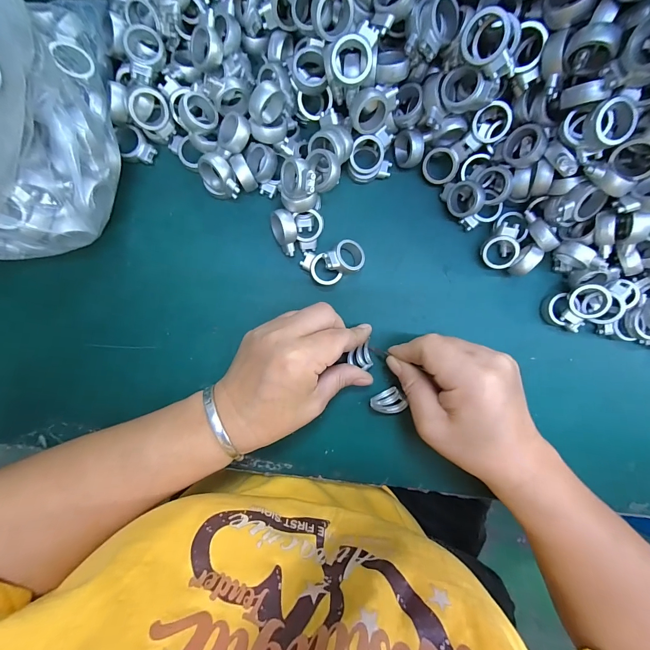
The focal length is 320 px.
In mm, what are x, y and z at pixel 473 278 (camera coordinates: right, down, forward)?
(121, -38, 264)

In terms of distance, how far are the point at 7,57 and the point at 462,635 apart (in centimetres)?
36.9

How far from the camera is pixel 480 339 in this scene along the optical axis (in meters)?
0.267

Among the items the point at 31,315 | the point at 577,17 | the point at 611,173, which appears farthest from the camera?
the point at 31,315

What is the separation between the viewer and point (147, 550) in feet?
0.520

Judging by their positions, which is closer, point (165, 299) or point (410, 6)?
point (410, 6)

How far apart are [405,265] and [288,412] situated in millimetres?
146

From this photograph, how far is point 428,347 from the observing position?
0.211m

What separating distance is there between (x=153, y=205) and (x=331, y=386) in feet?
0.654

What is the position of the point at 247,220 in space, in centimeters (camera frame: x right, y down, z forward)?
(-6.2, -8.4, 25.9)

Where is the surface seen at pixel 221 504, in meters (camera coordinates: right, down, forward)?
(-0.063, 0.110, 0.199)

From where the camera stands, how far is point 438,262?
0.859 feet

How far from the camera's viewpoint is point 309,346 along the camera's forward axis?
205mm

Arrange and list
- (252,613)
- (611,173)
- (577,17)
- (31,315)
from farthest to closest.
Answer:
(31,315)
(611,173)
(577,17)
(252,613)

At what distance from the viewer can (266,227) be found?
25.8 cm

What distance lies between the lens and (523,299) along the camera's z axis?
26.5 cm

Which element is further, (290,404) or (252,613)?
(290,404)

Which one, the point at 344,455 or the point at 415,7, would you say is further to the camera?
the point at 344,455

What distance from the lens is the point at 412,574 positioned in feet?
0.598

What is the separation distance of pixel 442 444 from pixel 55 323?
30.9 centimetres

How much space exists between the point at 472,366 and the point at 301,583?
0.154m

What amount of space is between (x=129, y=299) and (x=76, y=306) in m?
0.043

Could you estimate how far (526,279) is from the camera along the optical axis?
0.866ft
